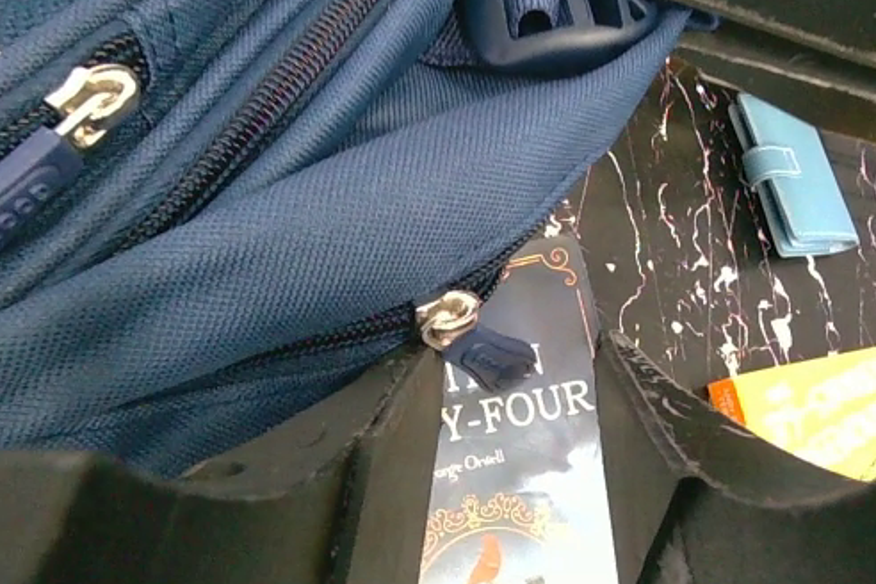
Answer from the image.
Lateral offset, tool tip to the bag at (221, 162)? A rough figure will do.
left by 0.05 m
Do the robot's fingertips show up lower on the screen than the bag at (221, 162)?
yes
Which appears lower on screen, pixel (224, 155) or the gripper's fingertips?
the gripper's fingertips
